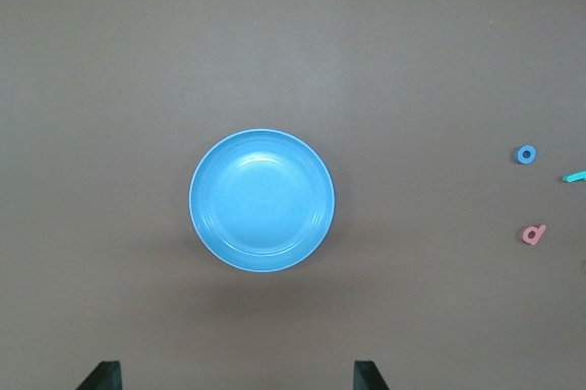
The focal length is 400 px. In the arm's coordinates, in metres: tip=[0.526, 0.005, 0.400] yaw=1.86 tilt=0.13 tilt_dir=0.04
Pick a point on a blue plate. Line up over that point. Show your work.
Blue plate: at (261, 200)
Where the gripper would land: (265, 204)
Error right in the image ≈ -0.005 m
Error up in the image ≈ 0.006 m
Image right, in the arm's axes = (cos(yaw), sin(yaw)) = (cos(1.86), sin(1.86)) = (-0.285, 0.958)
Image up, in the arm's axes = (-sin(yaw), cos(yaw)) = (-0.958, -0.285)
Move = error right × image right + error up × image up = -0.005 × (-0.285, 0.958) + 0.006 × (-0.958, -0.285) = (-0.004, -0.006) m
New position = tip + move = (0.526, 0.005) + (-0.004, -0.006) = (0.522, -0.001) m
Distance to move = √((-0.004)² + (-0.006)²) = 0.007 m
Lined up before moving (within 0.02 m)? 0.007 < 0.02, so yes
